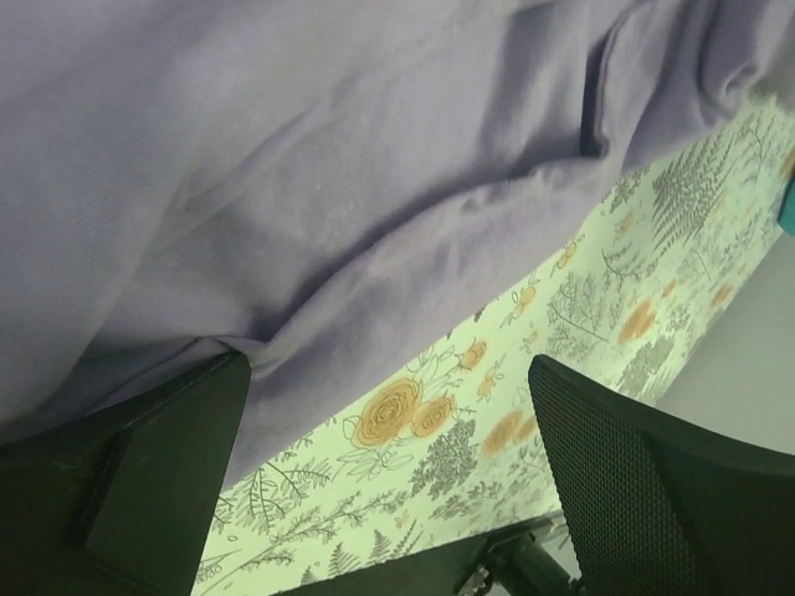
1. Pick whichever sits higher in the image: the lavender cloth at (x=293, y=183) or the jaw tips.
The lavender cloth at (x=293, y=183) is higher in the image.
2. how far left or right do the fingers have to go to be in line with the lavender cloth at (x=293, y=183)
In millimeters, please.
About 24mm to the left.
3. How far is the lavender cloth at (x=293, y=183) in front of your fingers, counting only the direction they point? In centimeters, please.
2.7cm or so.
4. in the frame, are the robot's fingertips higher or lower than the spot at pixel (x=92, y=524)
In the frame, the robot's fingertips appear higher than the spot at pixel (x=92, y=524).
